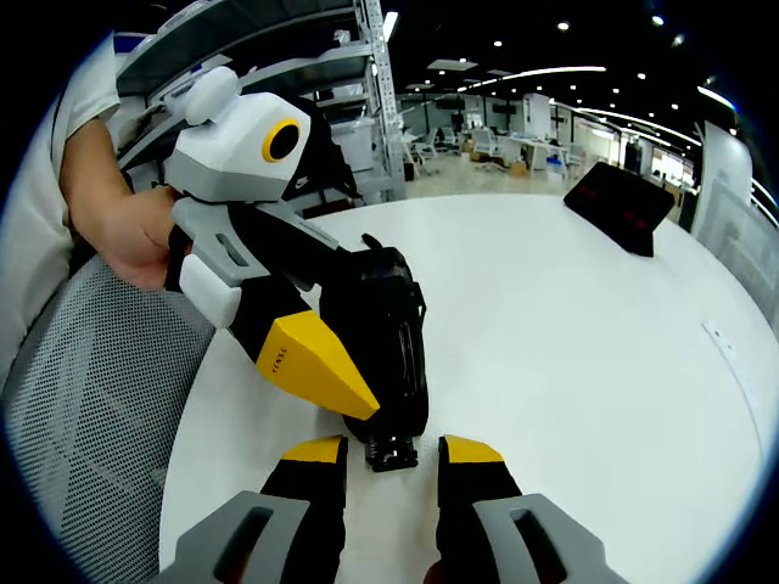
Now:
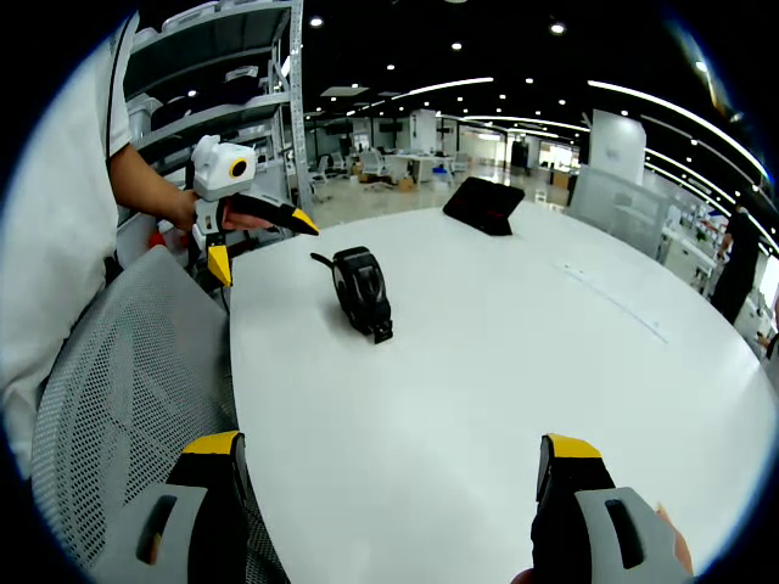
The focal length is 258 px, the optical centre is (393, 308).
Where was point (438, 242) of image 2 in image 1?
[560, 249]
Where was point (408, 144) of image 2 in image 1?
[522, 128]
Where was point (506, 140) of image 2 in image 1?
[620, 140]
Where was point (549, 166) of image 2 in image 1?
[661, 176]
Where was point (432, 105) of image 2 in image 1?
[545, 90]
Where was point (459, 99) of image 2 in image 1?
[572, 87]
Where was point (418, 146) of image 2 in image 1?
[532, 131]
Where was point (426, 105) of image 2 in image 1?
[539, 89]
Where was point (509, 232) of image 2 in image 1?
[651, 254]
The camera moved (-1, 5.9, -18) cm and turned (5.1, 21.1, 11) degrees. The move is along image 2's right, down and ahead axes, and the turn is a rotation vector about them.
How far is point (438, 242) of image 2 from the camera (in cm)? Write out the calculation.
In image 1: (560, 249)
Lens distortion: too large to triangulate
Depth ≈ 51.8 cm
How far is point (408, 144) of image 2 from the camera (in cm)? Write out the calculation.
In image 1: (522, 128)
Lens distortion: too large to triangulate
Depth ≈ 500.4 cm
